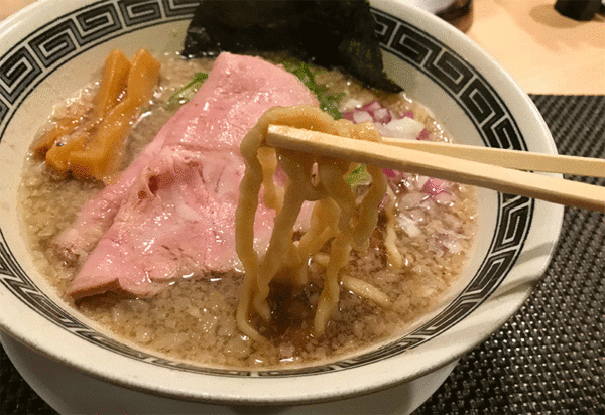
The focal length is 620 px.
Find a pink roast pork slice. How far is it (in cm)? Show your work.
Pixel: (180, 188)
Edges: (78, 297), (279, 67)
Size in the image = sqrt((279 - 78)^2 + (297 - 67)^2) = 305 px
Actual size: about 11.0 cm
Depth = focal length * actual size / size in the image = 620 * 11.0 / 305 = 22.4 cm
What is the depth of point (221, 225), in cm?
21.8
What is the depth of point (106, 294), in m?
0.20
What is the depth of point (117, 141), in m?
0.25
